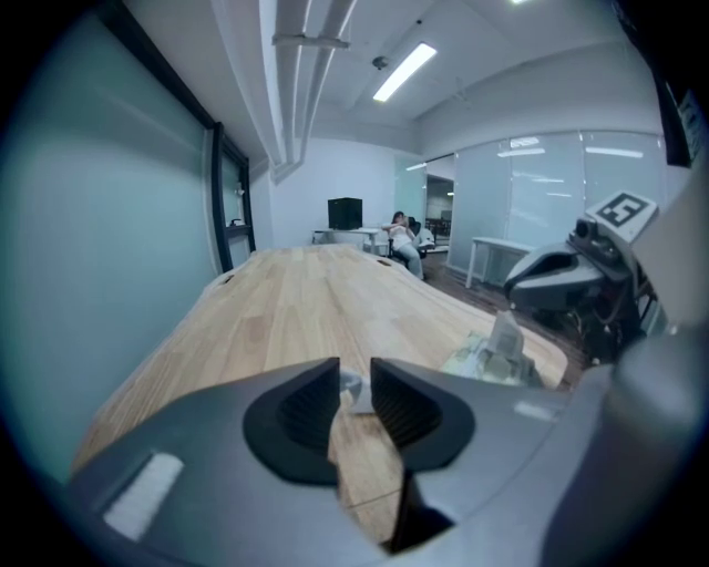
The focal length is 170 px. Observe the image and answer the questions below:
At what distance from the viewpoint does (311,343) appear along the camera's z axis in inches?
10.83

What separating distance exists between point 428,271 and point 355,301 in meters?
3.09

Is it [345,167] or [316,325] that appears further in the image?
[345,167]

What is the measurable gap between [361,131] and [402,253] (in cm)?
286.9

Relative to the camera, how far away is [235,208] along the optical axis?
62.80 inches

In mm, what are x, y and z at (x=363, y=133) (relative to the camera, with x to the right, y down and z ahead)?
(159, -3088, 2910)

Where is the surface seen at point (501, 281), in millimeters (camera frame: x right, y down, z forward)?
(2484, 70, 2342)

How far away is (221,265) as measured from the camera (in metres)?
1.15

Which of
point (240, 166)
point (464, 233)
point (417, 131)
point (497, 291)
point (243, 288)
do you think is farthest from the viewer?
point (417, 131)

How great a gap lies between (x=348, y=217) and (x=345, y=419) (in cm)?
259.5

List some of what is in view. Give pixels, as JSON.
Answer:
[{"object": "white wet wipe", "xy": [351, 392]}]

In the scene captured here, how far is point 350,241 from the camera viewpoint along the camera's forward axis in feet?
11.42

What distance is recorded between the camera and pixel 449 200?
386.1cm

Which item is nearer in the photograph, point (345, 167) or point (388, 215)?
point (345, 167)

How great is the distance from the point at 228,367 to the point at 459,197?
3.91m

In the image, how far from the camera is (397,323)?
328 millimetres

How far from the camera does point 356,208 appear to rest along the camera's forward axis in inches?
101.68

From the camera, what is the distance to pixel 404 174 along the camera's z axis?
137.56 inches
